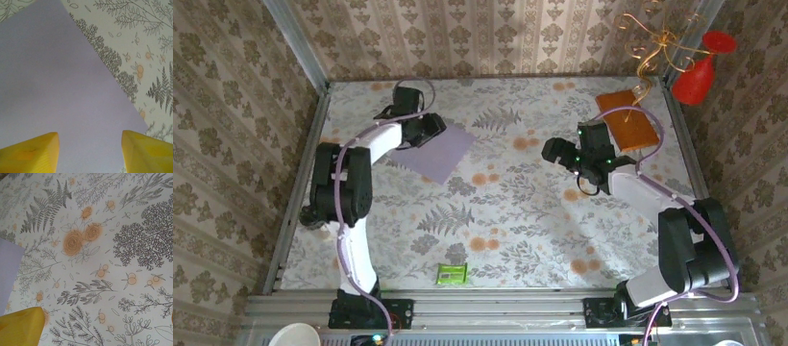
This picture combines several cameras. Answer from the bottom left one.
The horizontal offset in the image from the tool tip to the sheet at column 1, row 268 is 25.4 cm to the left.
The gripper's remaining advance to be level with the sheet at column 1, row 268 is 22.7 cm.
